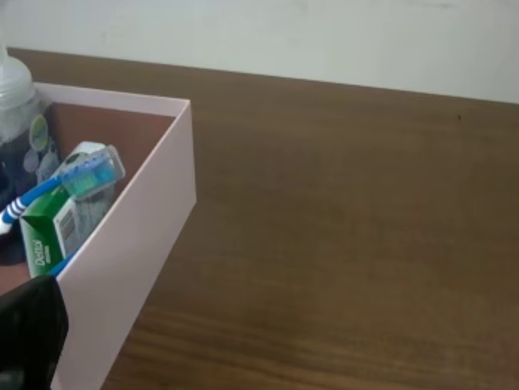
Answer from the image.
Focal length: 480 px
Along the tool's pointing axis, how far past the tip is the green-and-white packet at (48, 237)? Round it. 0.17 meters
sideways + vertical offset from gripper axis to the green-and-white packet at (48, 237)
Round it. 0.15 meters left; 0.12 meters down
